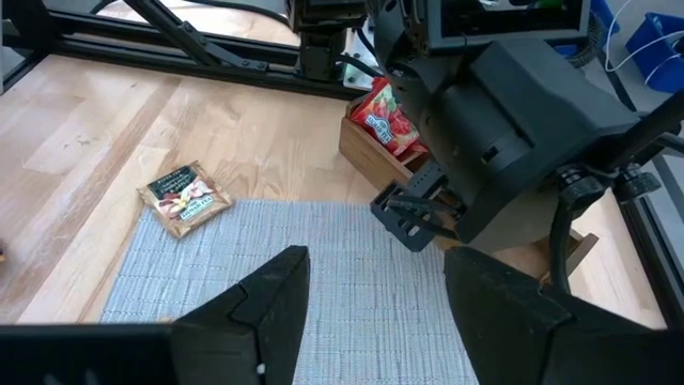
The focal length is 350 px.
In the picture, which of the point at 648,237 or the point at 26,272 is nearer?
the point at 26,272

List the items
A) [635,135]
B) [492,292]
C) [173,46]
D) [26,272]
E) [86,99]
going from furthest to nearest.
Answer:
[173,46], [86,99], [26,272], [635,135], [492,292]

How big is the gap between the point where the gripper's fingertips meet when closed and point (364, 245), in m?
0.216

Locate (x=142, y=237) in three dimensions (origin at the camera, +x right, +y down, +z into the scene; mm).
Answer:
(-184, 40, 310)

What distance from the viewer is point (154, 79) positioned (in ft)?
1.439

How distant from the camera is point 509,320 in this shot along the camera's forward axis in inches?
2.79

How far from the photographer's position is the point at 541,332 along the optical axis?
2.42 inches

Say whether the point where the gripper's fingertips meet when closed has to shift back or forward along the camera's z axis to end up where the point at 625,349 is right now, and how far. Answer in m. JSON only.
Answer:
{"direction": "back", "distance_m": 0.064}

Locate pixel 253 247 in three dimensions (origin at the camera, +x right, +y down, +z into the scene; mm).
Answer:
(-83, 49, 313)

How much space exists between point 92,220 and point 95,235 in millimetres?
18

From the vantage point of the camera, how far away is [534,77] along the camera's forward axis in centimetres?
12.4

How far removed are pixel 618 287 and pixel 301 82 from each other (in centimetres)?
40.0

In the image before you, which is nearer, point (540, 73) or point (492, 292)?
point (492, 292)

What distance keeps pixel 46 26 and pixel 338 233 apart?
17.90 inches

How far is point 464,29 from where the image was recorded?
13.9 cm

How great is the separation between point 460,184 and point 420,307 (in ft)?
0.590

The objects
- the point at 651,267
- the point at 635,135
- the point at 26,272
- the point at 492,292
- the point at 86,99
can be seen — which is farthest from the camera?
the point at 86,99

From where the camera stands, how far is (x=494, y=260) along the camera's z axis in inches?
3.54

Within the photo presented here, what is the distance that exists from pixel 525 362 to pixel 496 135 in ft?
0.284

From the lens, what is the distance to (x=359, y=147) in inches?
13.61

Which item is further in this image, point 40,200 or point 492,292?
point 40,200

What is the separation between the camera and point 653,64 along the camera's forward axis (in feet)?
6.622

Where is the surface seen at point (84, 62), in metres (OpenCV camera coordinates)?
(-0.342, -0.172, 0.447)

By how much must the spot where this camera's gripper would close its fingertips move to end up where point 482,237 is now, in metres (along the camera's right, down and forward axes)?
(0.047, 0.000, 0.036)

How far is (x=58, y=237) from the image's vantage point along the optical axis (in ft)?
0.996

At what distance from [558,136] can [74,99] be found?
49.8 centimetres

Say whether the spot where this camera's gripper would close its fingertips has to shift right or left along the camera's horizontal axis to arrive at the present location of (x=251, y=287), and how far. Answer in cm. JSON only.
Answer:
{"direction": "left", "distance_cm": 3.0}
